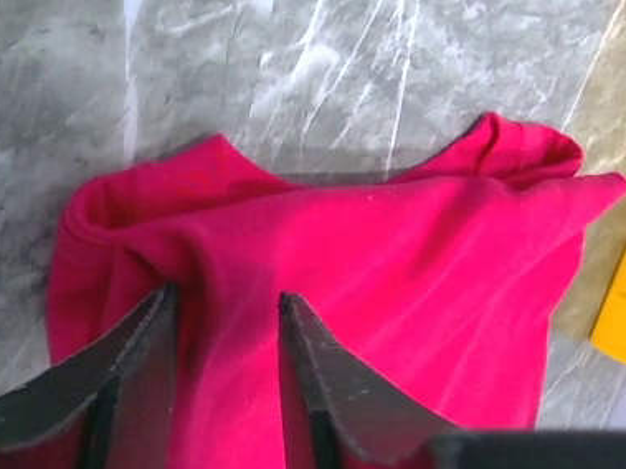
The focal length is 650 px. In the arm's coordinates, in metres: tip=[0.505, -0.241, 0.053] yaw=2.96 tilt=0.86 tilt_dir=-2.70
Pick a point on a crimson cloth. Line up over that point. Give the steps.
Crimson cloth: pixel (438, 268)
Going straight down, the gripper lands at: (210, 293)
Error right in the picture: about 0.094 m
Error up in the picture: about -0.024 m (measured in the arm's xy plane; from this camera angle, the point appears above the landing spot)
Picture right, in the arm's axes = (cos(yaw), sin(yaw)) = (cos(2.96), sin(2.96)) = (-0.984, 0.181)
Picture up, in the arm's axes = (-sin(yaw), cos(yaw)) = (-0.181, -0.984)
Move = error right * picture right + error up * picture up = 0.094 * (-0.984, 0.181) + (-0.024) * (-0.181, -0.984) = (-0.088, 0.041) m
Goal = tip + move = (0.505, -0.241) + (-0.088, 0.041) = (0.417, -0.200) m
Distance to move = sqrt((-0.088)^2 + 0.041^2) = 0.097 m
Lined up to begin with (within 0.02 m)? 0.097 >= 0.02, so no
